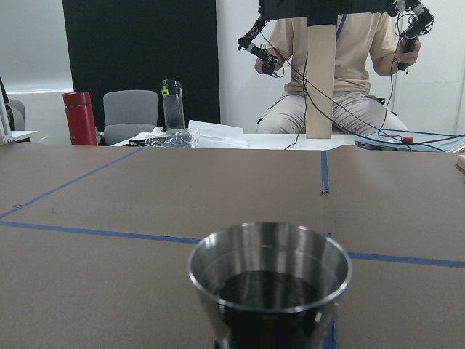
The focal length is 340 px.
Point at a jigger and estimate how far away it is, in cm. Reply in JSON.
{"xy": [270, 281], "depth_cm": 11.8}
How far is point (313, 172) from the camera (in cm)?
55.2
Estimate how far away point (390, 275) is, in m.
0.282
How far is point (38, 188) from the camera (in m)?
0.533
